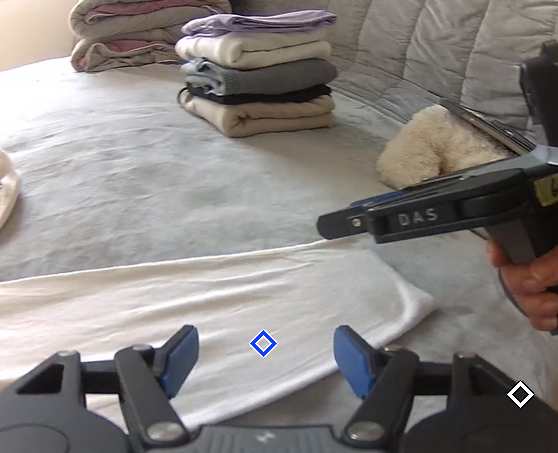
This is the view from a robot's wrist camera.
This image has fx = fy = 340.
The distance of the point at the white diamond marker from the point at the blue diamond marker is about 147 mm.
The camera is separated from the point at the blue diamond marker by 188 mm.
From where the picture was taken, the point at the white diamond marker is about 60 mm away.
